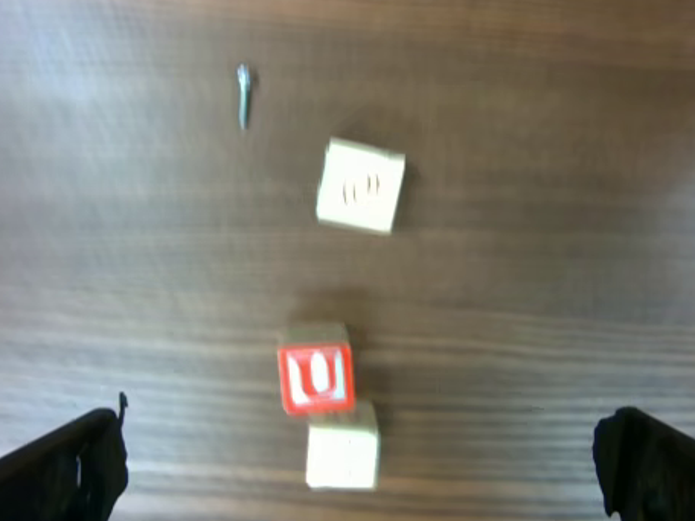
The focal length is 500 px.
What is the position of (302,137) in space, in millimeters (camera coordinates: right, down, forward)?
(-19, -54, 218)

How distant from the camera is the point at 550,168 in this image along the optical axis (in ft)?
0.75

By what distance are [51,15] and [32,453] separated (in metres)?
0.20

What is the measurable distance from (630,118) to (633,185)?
3.2cm

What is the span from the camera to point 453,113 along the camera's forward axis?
22.0 centimetres

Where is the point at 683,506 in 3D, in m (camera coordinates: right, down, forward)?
(0.050, 0.037, 0.071)

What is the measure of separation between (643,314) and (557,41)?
0.466 feet

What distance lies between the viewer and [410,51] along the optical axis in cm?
21.4

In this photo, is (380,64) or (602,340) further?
(602,340)

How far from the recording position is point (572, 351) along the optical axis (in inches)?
9.76

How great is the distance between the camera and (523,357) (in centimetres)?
24.7

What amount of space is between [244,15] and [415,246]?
124 mm

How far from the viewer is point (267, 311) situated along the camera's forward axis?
23.3 cm

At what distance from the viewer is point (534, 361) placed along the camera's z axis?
248 mm

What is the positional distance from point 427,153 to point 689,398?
0.20m

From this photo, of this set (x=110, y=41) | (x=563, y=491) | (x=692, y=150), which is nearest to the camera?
(x=110, y=41)

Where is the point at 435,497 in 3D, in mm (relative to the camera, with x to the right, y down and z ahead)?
(47, 126, 261)

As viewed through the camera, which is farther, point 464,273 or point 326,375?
point 464,273

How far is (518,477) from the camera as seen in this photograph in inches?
10.29

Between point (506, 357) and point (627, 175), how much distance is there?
106mm

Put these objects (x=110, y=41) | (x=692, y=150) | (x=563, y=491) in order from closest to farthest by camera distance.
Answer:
(x=110, y=41), (x=692, y=150), (x=563, y=491)

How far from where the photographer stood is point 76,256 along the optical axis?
22.3cm

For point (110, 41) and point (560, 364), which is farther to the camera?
point (560, 364)
